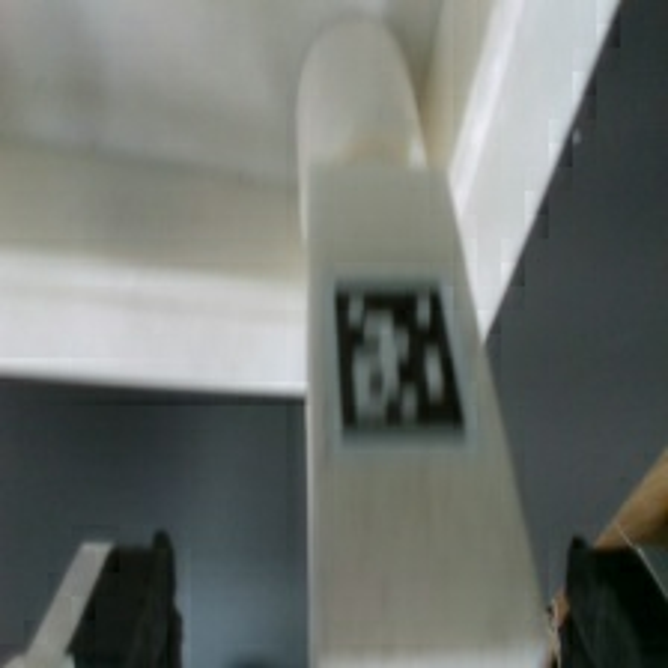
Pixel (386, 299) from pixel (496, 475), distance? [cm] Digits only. 2.6
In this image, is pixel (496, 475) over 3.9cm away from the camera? Yes
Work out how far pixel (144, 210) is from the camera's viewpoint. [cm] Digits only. 12.9
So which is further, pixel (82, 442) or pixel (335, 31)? pixel (82, 442)
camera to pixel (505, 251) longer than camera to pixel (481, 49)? Yes
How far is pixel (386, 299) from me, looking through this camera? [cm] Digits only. 8.6
